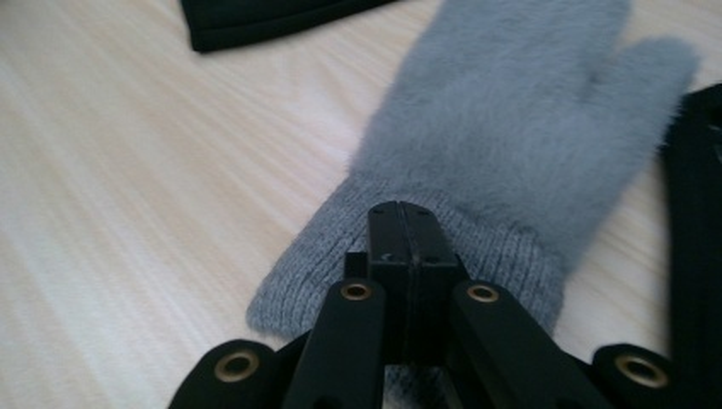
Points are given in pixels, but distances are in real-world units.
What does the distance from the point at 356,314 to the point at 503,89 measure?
134mm

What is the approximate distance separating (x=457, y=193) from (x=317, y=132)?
0.225 ft

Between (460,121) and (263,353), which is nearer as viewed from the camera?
(263,353)

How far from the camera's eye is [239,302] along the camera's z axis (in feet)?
0.446

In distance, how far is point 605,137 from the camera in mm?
139

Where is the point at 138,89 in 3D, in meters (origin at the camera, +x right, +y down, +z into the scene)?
(-0.111, -0.057, 0.184)

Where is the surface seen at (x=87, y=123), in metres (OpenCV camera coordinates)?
(-0.131, -0.039, 0.177)

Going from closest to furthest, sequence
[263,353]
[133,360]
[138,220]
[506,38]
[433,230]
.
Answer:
[263,353]
[433,230]
[133,360]
[138,220]
[506,38]

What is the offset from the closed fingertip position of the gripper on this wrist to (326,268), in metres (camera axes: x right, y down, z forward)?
(-0.019, 0.013, 0.001)

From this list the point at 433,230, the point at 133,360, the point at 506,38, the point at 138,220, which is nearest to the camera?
the point at 433,230

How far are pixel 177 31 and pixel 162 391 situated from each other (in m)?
0.178

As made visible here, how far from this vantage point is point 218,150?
165mm

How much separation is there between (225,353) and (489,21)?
187 millimetres

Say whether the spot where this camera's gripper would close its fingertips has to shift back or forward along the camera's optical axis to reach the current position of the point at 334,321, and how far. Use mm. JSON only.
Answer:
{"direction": "back", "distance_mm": 47}

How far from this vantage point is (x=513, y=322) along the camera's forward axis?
0.064 m

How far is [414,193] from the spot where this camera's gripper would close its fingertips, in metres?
0.033

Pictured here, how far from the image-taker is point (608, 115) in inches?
5.83

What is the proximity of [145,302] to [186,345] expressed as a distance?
0.024 metres

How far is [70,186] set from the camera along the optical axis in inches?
6.36

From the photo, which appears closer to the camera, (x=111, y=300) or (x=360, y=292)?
(x=360, y=292)

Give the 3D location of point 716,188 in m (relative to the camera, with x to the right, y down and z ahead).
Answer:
(0.128, -0.006, 0.133)

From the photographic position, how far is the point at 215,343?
0.130 m

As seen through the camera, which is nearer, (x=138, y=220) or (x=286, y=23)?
(x=138, y=220)

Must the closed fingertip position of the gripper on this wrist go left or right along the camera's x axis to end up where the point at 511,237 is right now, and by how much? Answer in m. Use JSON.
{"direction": "right", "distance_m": 0.040}

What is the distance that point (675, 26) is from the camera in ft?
0.597

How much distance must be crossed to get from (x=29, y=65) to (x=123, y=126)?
0.078m

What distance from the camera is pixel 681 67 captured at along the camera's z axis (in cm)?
15.8
